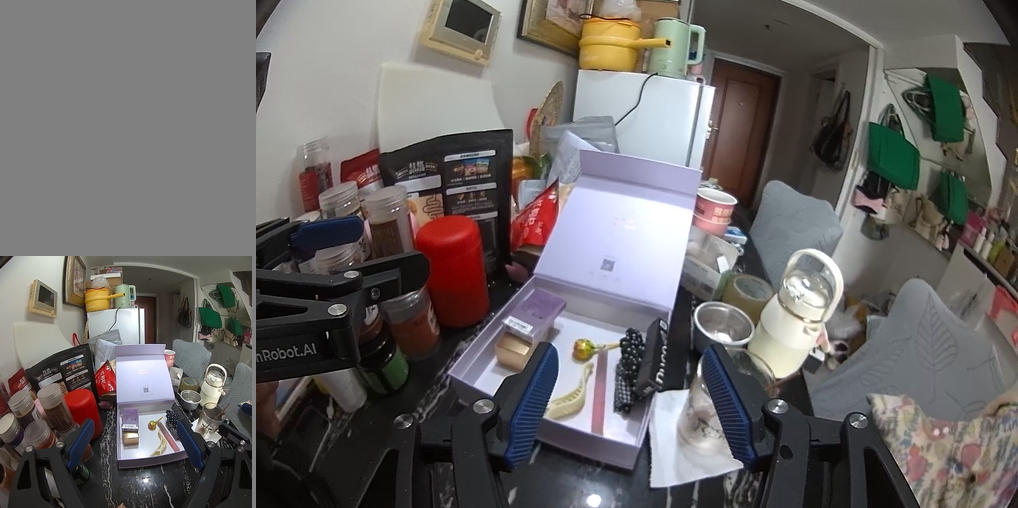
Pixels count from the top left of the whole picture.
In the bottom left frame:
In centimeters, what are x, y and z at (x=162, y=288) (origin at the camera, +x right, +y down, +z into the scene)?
(87.2, -245.6, 227.6)

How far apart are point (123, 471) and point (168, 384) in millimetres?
351

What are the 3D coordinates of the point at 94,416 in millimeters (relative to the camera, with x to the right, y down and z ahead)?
(-94, 101, 328)

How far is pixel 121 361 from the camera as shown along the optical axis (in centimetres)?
51.0

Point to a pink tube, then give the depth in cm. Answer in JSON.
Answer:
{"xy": [169, 436], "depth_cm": 33.8}

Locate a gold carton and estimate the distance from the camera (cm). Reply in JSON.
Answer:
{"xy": [131, 438], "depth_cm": 31.2}

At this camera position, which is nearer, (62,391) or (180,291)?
(62,391)

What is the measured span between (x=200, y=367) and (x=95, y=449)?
0.702 meters

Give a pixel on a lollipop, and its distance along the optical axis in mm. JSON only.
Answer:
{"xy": [152, 424], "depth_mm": 370}

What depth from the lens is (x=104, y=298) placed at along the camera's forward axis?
799mm

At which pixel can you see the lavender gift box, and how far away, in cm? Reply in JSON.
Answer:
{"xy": [148, 458], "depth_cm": 24.1}

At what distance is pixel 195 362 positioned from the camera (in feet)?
2.258

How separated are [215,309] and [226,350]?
31.42 inches

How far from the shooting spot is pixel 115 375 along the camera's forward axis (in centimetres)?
48.0

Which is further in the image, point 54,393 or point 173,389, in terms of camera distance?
point 173,389

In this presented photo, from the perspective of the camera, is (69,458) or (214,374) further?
(214,374)

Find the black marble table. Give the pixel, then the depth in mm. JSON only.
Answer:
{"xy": [144, 486], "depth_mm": 209}

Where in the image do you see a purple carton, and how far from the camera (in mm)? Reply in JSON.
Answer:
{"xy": [130, 418], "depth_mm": 361}

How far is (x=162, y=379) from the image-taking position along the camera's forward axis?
464 mm

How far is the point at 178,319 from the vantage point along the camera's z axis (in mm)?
1951

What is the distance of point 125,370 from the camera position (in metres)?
0.488

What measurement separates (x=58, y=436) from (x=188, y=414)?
17.97 inches

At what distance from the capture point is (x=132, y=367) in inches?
19.46
